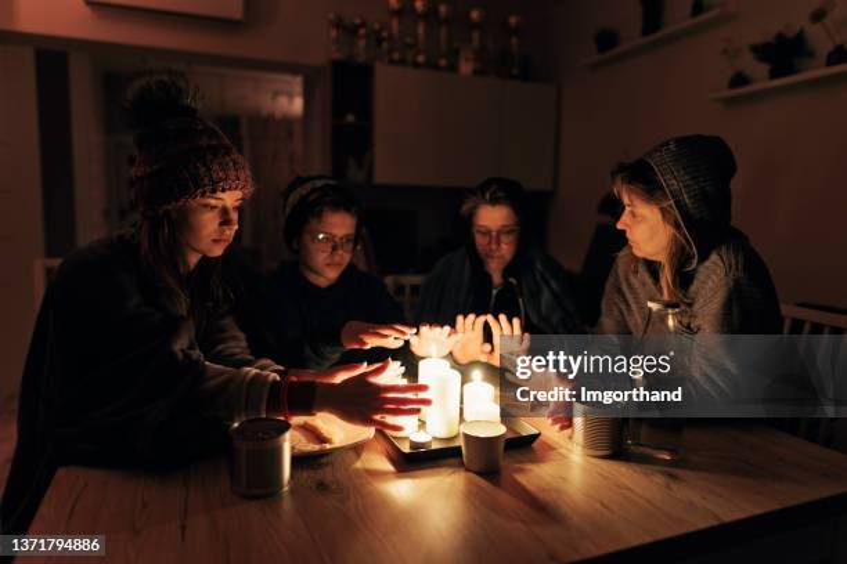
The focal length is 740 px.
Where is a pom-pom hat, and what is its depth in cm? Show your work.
Position in the image: (177, 147)
Edge pixels: (141, 79), (204, 195)
Span in pixels = sqrt((204 - 141)^2 + (195 - 79)^2) = 132 px
Physical span ≈ 25.8 cm
Distance = focal length * physical span / span in pixels = 740 * 25.8 / 132 = 144.6 cm
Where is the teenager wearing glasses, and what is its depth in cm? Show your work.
Position in the image: (324, 288)
Edge pixels: (312, 177), (332, 364)
Span in pixels = sqrt((332 - 312)^2 + (364 - 177)^2) = 188 px
Physical span ≈ 53.5 cm
Distance = focal length * physical span / span in pixels = 740 * 53.5 / 188 = 210.6 cm
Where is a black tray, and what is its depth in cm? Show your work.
Position in the image: (454, 444)
Edge pixels: (399, 451), (540, 431)
Span in pixels = sqrt((540 - 399)^2 + (451 - 431)^2) = 142 px
Physical span ≈ 27.4 cm
Distance = focal length * physical span / span in pixels = 740 * 27.4 / 142 = 142.8 cm
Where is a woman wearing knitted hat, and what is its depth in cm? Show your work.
Position in the image: (687, 255)
Edge pixels: (665, 141), (714, 396)
Span in pixels = sqrt((714 - 665)^2 + (396 - 141)^2) = 260 px
Physical span ≈ 61.1 cm
Distance = focal length * physical span / span in pixels = 740 * 61.1 / 260 = 173.9 cm
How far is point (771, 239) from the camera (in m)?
2.83
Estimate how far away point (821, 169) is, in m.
2.60
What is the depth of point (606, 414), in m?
1.40
